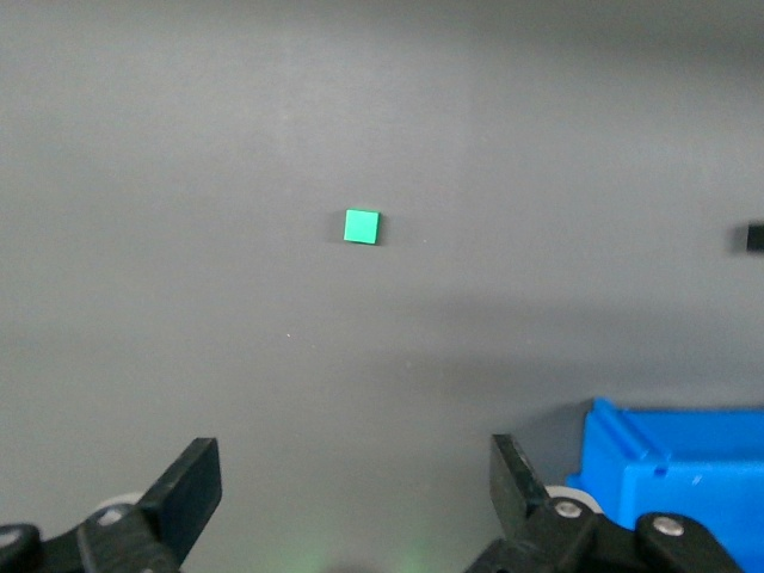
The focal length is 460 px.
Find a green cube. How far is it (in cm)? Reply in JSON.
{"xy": [361, 228], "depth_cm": 53.0}
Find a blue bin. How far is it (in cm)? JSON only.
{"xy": [675, 458], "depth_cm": 46.9}
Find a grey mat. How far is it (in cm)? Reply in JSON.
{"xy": [180, 179], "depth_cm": 55.5}
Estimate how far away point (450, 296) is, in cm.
57.8
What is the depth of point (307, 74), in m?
0.52
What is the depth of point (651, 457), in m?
0.47
